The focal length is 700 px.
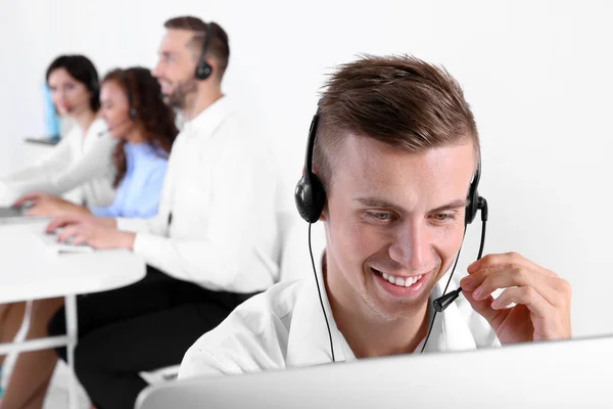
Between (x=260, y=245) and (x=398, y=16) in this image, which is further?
(x=260, y=245)

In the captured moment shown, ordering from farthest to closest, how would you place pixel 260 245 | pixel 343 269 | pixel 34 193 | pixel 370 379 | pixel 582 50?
pixel 34 193
pixel 260 245
pixel 582 50
pixel 343 269
pixel 370 379

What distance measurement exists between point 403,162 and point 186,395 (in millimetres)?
436

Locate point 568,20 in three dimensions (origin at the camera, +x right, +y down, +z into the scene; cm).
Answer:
(39, -28, 105)

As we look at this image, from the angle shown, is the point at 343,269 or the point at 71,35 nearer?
the point at 343,269

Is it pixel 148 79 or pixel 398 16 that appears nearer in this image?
pixel 398 16

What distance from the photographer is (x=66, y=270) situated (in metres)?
1.39

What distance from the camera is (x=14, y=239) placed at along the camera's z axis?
163 centimetres

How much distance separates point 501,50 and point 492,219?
283 millimetres

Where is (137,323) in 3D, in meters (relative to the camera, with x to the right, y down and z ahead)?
(-0.37, 0.26, 1.54)

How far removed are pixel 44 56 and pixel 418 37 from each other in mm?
1827

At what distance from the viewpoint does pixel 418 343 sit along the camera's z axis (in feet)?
2.76

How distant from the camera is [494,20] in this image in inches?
42.8

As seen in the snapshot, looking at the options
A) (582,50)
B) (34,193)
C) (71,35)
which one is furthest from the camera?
(71,35)

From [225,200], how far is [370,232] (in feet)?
2.62

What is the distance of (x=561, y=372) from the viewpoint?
13.6 inches

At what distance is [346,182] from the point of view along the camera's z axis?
762 millimetres

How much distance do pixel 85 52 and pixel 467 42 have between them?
1638 mm

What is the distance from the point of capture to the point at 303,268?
1454mm

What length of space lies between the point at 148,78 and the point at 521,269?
154 centimetres

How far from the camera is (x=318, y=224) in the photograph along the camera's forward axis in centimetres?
134

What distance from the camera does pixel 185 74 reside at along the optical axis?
171 cm

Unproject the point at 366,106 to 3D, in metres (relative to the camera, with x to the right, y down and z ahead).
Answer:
(0.06, -0.10, 0.73)
